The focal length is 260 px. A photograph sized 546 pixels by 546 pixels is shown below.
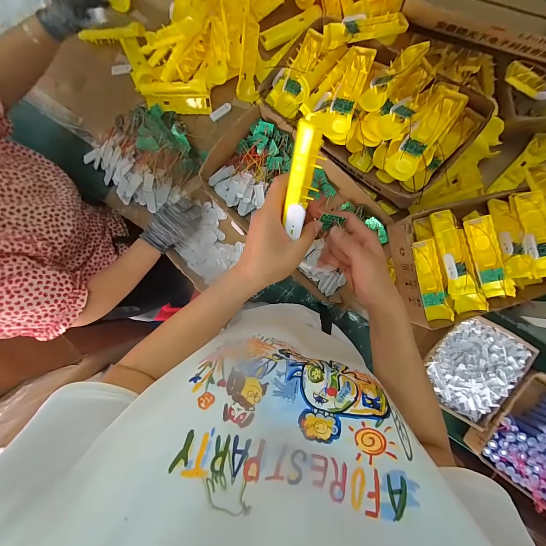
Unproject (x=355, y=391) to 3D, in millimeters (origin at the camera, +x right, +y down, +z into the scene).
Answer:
(77, 111, 249)

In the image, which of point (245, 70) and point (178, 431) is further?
point (245, 70)

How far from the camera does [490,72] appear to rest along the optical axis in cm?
57.6

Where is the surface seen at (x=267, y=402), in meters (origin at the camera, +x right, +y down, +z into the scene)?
(-0.005, 0.108, 0.220)

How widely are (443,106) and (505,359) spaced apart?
49.7 cm

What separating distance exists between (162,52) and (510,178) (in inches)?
33.74

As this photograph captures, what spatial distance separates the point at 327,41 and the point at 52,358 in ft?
3.660

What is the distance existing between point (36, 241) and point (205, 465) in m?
0.525

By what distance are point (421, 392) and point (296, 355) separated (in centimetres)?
18.0

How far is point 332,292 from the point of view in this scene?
0.617 meters

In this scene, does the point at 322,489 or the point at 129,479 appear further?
the point at 322,489

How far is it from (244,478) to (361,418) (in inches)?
4.32

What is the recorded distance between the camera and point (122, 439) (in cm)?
17.7

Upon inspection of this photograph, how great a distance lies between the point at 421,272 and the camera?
497mm

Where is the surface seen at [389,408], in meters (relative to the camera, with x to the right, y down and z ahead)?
(0.108, 0.125, 0.245)

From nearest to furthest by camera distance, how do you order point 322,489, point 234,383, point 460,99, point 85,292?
point 322,489 → point 234,383 → point 460,99 → point 85,292

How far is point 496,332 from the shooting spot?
0.548m

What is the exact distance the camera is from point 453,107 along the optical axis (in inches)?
17.83

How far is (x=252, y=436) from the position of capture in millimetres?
198

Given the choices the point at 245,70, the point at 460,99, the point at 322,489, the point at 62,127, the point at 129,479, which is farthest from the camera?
the point at 62,127

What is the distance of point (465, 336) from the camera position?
22.13 inches

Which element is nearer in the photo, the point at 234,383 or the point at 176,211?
the point at 234,383

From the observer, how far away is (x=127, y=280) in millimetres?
587
